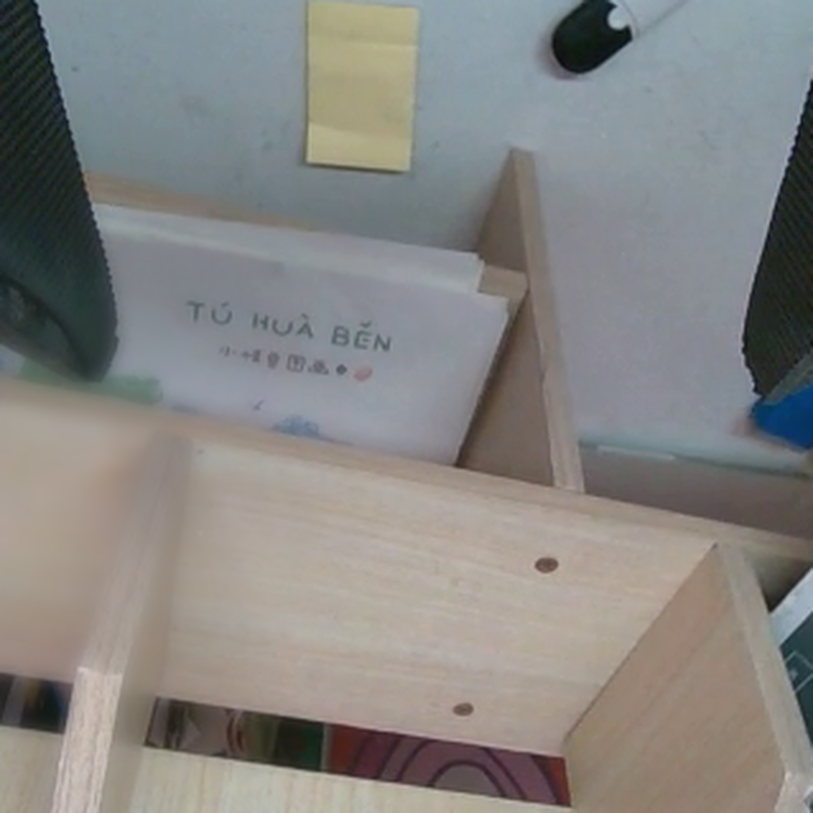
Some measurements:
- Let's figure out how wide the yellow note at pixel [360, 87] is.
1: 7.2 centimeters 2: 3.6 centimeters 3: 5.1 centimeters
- 3
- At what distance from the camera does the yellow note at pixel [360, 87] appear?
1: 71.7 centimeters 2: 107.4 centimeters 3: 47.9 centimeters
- 3
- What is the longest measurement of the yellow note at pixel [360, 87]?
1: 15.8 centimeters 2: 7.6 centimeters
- 2
